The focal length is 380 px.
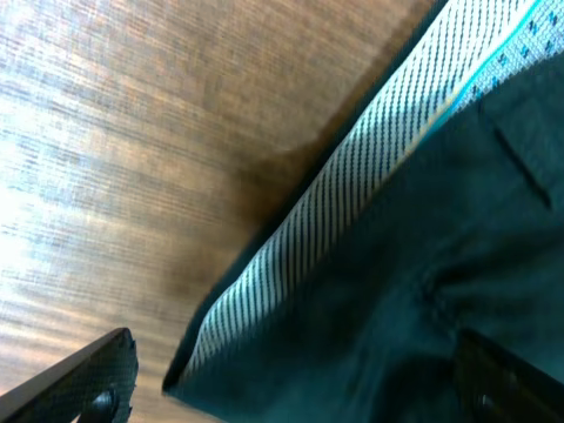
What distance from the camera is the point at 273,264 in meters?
0.113

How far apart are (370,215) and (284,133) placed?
3.4cm

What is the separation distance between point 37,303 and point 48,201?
3.2cm

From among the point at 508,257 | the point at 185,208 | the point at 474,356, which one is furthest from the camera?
the point at 508,257

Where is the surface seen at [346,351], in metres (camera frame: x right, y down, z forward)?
(0.022, 0.048, 0.128)

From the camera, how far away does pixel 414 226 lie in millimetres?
113

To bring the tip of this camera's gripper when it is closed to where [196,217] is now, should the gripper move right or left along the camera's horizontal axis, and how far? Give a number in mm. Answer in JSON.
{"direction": "left", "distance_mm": 27}

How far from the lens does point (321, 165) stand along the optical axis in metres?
0.106

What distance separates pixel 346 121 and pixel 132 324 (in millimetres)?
87

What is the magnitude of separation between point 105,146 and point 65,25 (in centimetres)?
2.7

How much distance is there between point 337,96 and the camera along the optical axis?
0.326 feet

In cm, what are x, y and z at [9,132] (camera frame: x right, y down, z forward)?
(-6.2, -1.8, 8.9)

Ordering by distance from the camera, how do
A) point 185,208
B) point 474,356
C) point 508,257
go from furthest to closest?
point 508,257, point 185,208, point 474,356

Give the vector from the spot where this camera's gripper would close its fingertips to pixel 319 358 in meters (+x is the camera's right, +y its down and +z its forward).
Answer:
(0.009, 0.016, 0.032)

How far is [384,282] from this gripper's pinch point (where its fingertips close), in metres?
0.040

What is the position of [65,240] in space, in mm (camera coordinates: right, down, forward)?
(-57, 8, 102)

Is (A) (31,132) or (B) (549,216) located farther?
(B) (549,216)

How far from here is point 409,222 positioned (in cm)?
11.2

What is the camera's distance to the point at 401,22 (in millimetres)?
94

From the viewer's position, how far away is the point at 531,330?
0.145m

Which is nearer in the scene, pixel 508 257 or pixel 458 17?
pixel 458 17

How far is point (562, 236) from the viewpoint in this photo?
0.418ft

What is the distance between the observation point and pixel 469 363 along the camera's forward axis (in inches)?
3.36

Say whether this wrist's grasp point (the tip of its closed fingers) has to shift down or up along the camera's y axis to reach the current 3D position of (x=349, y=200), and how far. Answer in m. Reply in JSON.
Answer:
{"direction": "up", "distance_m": 0.037}

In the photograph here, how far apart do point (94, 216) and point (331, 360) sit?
8.7cm

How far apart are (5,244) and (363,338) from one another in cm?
10.8

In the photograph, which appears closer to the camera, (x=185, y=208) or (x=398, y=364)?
(x=185, y=208)
